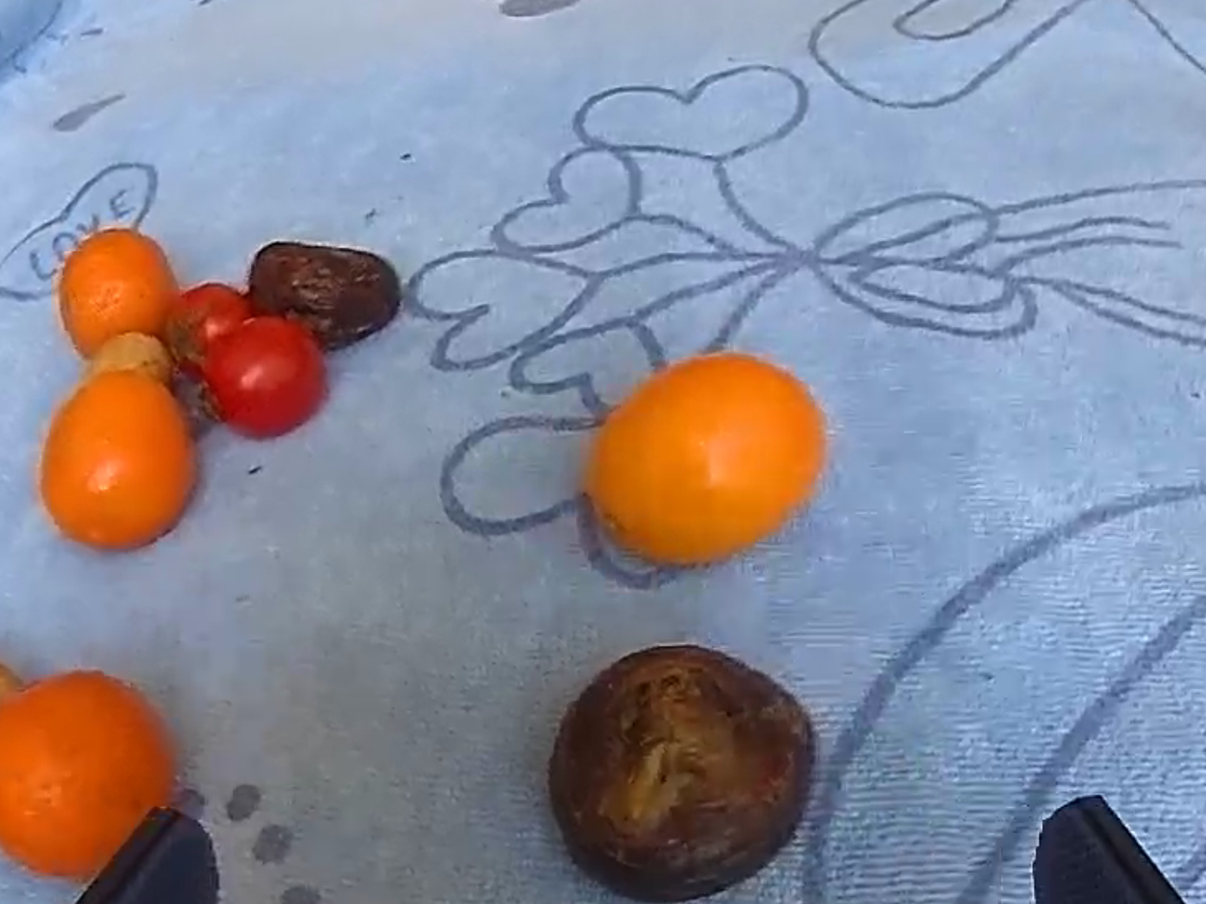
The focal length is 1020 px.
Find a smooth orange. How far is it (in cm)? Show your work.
Pixel: (711, 450)
Edges: (623, 542), (790, 375)
Size in pixels = √((790 − 623)² + (542 − 375)²) = 236 px
Actual size ≈ 4.3 cm
Depth = focal length × actual size ÷ size in pixels = 1020 × 4.3 ÷ 236 = 18.6 cm
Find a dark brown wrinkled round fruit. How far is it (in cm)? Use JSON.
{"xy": [683, 762], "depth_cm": 14.2}
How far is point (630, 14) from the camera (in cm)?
37.7
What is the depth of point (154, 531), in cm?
20.8
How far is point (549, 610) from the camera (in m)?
0.190
